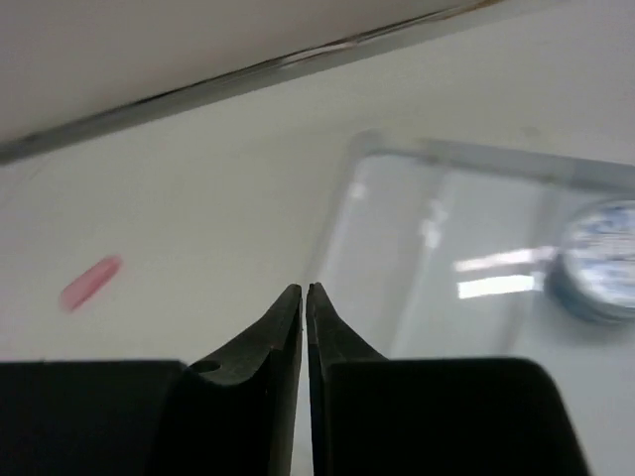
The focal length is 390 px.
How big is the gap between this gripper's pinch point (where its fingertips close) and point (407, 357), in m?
0.176

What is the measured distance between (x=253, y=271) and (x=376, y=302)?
12.5 cm

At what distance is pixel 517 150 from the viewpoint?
0.282m

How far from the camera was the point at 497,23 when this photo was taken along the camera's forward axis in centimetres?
34.7

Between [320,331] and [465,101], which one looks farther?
[465,101]

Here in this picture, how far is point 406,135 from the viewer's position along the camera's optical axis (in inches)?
13.74

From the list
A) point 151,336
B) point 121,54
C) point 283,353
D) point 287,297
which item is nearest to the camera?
point 283,353

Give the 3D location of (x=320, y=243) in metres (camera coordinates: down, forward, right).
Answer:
(0.002, 0.354, 0.001)

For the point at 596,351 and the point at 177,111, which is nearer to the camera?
the point at 596,351

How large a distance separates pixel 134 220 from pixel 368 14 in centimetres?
34.2

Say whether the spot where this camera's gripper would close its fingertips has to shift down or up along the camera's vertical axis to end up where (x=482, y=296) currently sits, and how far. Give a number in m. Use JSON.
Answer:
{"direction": "down", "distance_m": 0.021}

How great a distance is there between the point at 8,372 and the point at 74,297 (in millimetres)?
505

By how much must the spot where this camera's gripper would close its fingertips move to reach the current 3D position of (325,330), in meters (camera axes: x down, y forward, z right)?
(0.003, -0.053, 0.007)

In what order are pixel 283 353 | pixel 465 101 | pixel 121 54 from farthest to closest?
pixel 121 54 → pixel 465 101 → pixel 283 353

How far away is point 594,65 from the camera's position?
0.996 ft

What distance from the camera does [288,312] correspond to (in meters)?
0.109

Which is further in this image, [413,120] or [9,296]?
[9,296]

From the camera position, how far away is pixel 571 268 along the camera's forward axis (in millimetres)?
234

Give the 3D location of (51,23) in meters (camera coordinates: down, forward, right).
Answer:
(-0.228, 0.407, -0.281)

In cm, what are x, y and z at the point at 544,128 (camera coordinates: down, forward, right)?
(-8.8, 30.5, 17.7)

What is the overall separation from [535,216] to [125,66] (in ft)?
1.557

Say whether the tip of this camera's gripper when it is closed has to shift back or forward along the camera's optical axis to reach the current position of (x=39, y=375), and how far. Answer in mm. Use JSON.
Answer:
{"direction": "back", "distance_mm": 116}

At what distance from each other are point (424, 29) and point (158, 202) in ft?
1.108

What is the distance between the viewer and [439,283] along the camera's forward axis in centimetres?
30.1

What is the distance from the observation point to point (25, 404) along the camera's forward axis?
0.104ft

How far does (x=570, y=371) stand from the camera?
0.830 feet

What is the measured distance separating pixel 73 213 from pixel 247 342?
51.9 cm
